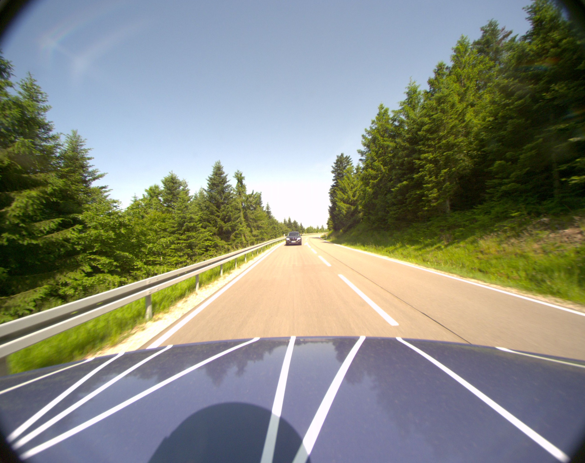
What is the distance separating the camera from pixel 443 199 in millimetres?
13031

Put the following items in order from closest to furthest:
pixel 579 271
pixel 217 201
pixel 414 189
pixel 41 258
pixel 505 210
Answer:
pixel 579 271
pixel 41 258
pixel 505 210
pixel 414 189
pixel 217 201

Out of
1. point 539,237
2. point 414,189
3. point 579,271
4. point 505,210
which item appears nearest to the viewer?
point 579,271

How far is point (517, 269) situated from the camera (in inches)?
274

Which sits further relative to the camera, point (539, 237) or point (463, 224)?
point (463, 224)

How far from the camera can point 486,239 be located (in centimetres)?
915

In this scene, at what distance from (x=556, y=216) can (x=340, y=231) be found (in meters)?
34.5

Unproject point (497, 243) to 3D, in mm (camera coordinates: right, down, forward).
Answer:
(8609, 405, 8675)

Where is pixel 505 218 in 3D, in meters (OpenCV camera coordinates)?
(10.22, -0.74, 9.90)

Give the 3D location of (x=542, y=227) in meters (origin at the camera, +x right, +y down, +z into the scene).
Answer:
(9.41, -0.25, 7.78)

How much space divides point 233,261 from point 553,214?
13296 millimetres

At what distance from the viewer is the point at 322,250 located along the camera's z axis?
57.5 ft

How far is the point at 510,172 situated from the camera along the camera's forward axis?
9.92 metres

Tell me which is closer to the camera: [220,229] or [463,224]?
[463,224]

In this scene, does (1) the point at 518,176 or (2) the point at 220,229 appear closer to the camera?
(1) the point at 518,176

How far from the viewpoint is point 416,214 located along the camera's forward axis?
17057 millimetres

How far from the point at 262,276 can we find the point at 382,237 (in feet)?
50.2

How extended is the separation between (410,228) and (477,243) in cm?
808

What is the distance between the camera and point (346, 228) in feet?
115

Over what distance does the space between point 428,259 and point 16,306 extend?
16.8 metres

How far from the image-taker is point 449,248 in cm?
1091

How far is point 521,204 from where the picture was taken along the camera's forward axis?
9.79 meters

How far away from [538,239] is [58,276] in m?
19.0
